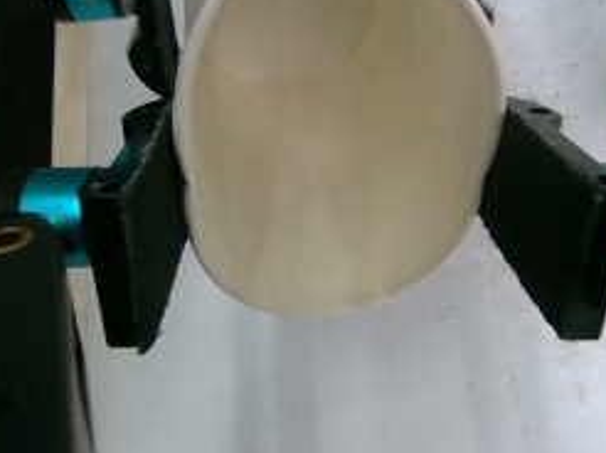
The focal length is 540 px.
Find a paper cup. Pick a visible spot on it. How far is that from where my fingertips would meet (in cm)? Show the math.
Where the fingertips would meet: pixel (334, 195), depth ~ 11.2 cm
Paper cup: pixel (338, 104), depth ~ 14.9 cm
Forward = object depth - fingertip depth = 14.9 - 11.2 = 3.7 cm
Right of the fingertips ~ 0.4 cm
Down from the fingertips ~ -2.3 cm
Distance = sqrt(forward**2 + right**2 + down**2) = sqrt(3.7**2 + 0.4**2 + (-2.3)**2) = 4.4 cm
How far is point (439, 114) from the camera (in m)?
0.11
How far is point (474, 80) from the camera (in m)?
0.10
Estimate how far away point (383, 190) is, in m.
0.12
